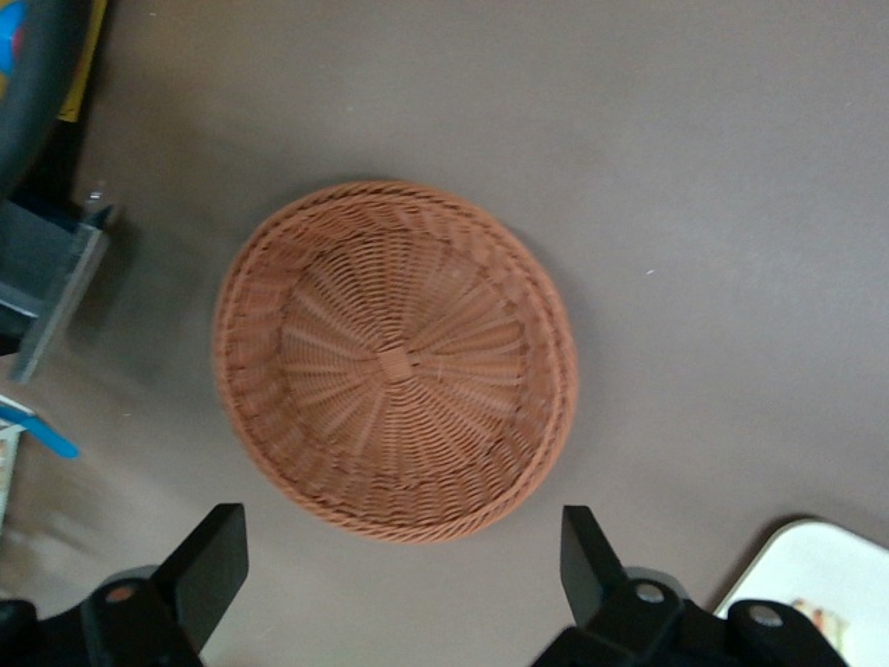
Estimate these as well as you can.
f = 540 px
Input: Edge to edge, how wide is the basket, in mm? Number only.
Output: 288
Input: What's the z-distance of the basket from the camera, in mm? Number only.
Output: 448
